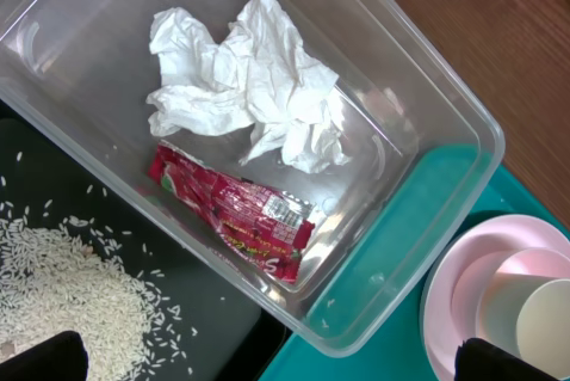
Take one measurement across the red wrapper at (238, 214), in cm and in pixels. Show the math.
Actual span: about 13.0 cm
Edge pixels: (150, 170), (304, 247)
Span in pixels = sqrt((304 - 150)^2 + (247 - 170)^2) = 172 px
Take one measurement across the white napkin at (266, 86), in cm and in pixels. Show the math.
Actual span: about 11.9 cm
Edge pixels: (162, 86), (333, 86)
Span in pixels = 333 - 162 = 171 px
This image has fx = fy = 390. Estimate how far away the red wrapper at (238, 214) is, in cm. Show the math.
Distance = focal length * actual span / span in pixels = 390 * 13.0 / 172 = 29.5 cm
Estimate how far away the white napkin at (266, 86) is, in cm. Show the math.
Distance = focal length * actual span / span in pixels = 390 * 11.9 / 171 = 27.1 cm
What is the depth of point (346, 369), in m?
0.35
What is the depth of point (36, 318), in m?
0.29
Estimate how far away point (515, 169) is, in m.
0.38
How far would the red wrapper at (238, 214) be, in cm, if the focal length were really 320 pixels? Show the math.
Distance = focal length * actual span / span in pixels = 320 * 13.0 / 172 = 24.2 cm
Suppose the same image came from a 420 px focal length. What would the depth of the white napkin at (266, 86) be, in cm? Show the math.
Distance = focal length * actual span / span in pixels = 420 * 11.9 / 171 = 29.2 cm
